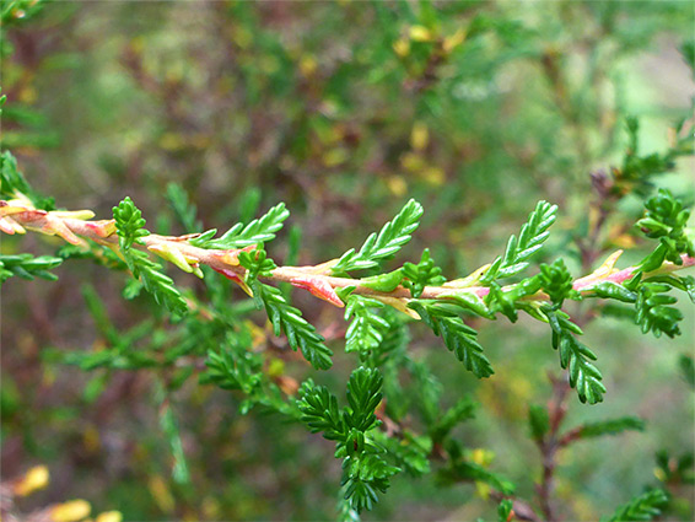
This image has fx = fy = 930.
The small branch seen at (551, 446) has a depth from the camera of 12.7 centimeters.
In this image, the depth of the yellow leaf seen at (468, 279) is roughly 9.6 centimeters.
